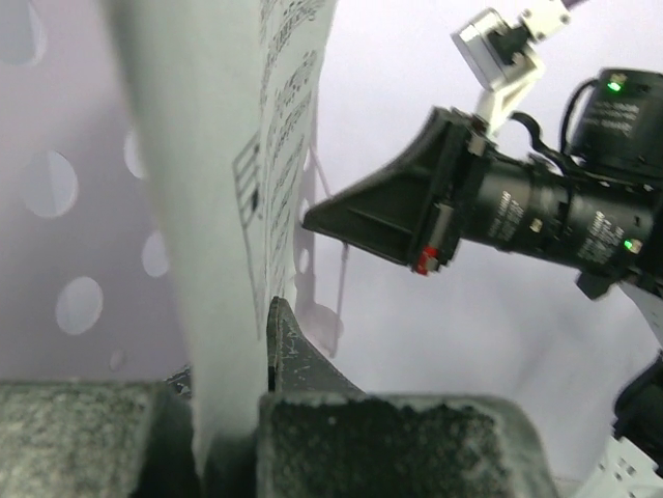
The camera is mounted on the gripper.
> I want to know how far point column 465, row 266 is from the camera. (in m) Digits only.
0.697
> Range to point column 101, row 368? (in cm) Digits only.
13.8
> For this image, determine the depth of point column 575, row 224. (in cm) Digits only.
28.2
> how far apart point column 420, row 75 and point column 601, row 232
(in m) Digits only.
0.370
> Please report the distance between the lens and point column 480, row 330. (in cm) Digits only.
73.7
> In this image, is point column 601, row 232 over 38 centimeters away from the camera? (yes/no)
No
